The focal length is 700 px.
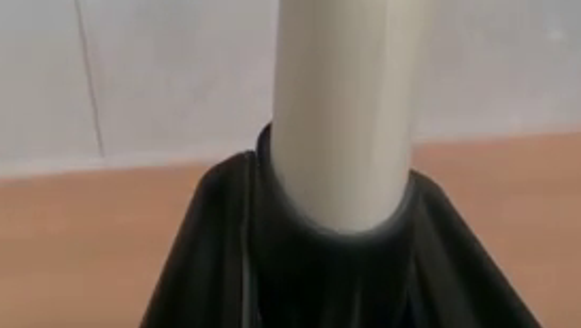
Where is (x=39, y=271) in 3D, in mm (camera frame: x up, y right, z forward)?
(-81, -189, 507)

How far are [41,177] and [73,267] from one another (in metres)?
0.13

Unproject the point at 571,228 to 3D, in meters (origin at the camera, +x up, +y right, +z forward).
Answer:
(-0.057, 0.244, 0.609)

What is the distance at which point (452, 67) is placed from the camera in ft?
2.30

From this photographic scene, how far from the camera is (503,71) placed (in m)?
0.72

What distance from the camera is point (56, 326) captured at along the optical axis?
0.46 m

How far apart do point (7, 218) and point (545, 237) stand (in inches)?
17.82

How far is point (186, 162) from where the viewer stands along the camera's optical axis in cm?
65.5

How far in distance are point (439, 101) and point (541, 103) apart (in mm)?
119

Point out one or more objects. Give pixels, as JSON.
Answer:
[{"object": "cream-handled utensil", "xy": [350, 18]}]

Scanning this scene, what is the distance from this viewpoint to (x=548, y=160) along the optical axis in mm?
709

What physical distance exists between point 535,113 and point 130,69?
1.399 ft

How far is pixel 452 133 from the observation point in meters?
0.74

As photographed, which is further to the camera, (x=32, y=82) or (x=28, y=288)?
(x=32, y=82)

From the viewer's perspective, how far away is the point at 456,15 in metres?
0.67

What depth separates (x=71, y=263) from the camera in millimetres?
518
